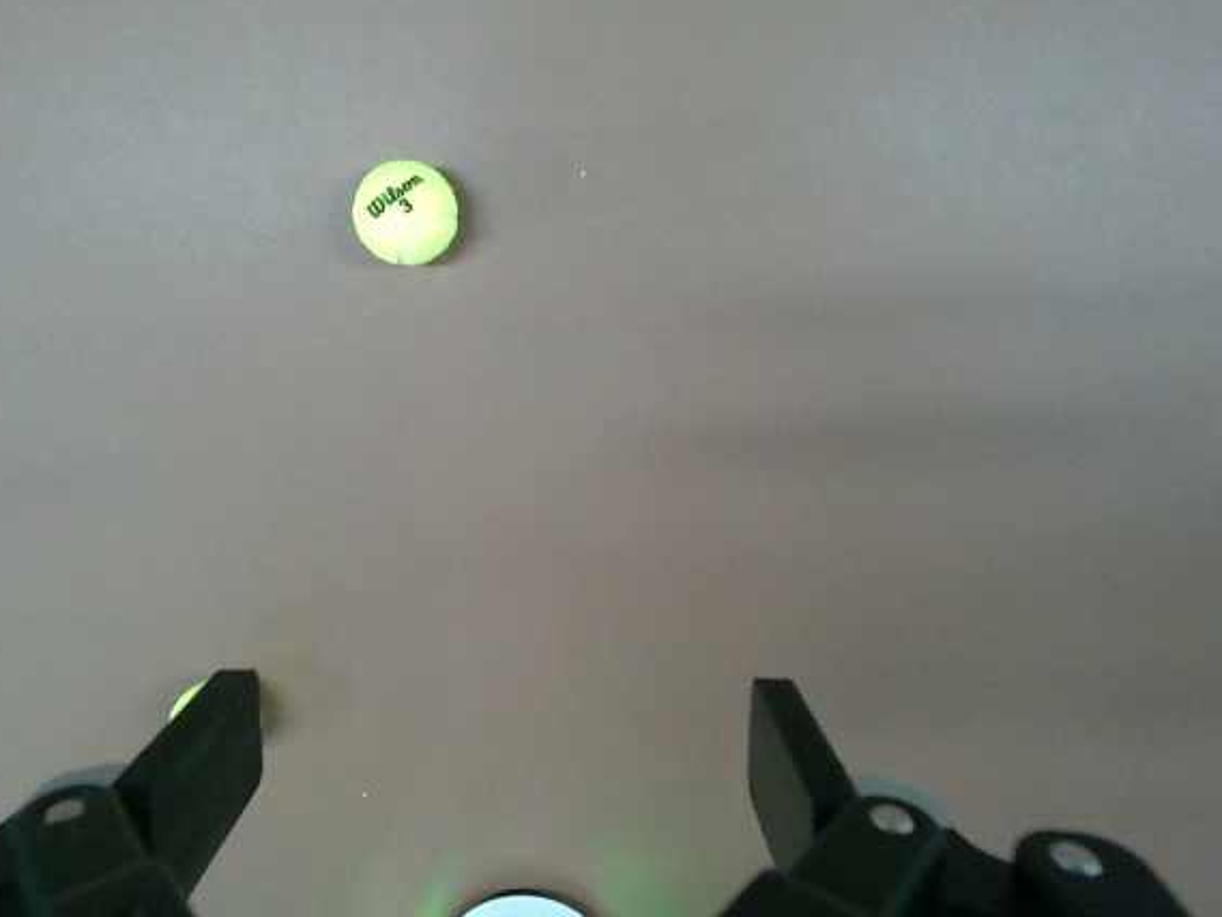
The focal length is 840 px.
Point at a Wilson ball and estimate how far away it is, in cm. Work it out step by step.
Position in the image: (402, 213)
Opposite edges: (351, 213), (460, 213)
Span in the image = 460 - 351 = 109 px
Physical span ≈ 7.0 cm
Depth = focal length × physical span / span in the image = 840 × 7.0 / 109 = 53.9 cm
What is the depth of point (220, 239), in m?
0.590
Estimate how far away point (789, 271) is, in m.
0.594
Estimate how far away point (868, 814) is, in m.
0.106
